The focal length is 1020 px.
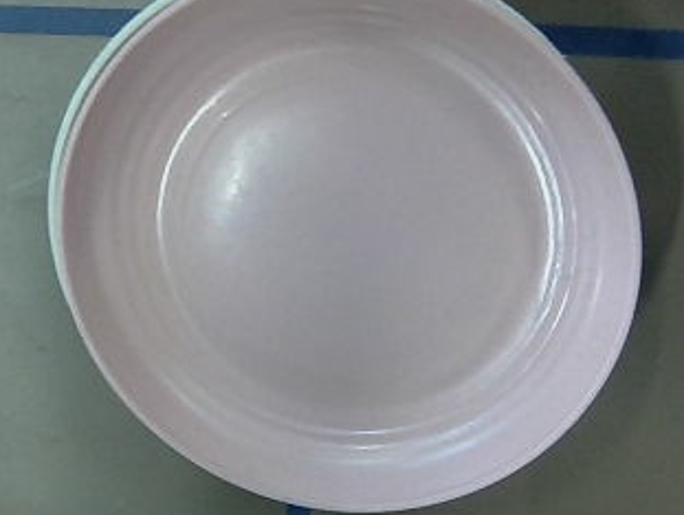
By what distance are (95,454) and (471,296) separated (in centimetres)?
18.0

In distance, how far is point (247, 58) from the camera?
354mm

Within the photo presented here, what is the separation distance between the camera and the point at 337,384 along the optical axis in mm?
406

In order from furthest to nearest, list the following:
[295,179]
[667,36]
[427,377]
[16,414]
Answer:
[16,414] → [427,377] → [295,179] → [667,36]

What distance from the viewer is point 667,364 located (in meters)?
0.400

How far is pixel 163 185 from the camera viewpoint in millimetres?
378

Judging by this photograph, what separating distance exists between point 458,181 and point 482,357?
71 millimetres

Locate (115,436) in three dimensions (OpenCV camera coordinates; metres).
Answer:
(-0.098, 0.078, 0.435)

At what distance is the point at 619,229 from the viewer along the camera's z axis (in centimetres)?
34.8

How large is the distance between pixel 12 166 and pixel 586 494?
0.873 ft

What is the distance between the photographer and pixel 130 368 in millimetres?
390

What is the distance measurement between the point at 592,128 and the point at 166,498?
0.794 ft

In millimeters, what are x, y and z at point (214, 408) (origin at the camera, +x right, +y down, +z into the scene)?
(-51, 61, 406)

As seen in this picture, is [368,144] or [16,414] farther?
[16,414]

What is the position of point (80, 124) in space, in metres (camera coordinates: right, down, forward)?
(-0.091, -0.046, 0.349)

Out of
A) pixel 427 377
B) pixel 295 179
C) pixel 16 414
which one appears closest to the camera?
pixel 295 179

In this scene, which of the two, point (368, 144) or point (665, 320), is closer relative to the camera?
point (368, 144)

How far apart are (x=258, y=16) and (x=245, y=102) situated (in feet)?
0.109

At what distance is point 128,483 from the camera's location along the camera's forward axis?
44.4cm

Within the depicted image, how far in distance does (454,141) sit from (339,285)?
70 mm

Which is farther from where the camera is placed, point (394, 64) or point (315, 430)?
point (315, 430)

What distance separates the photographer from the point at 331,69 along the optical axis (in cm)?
35.5

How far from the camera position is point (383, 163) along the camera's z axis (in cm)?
36.9
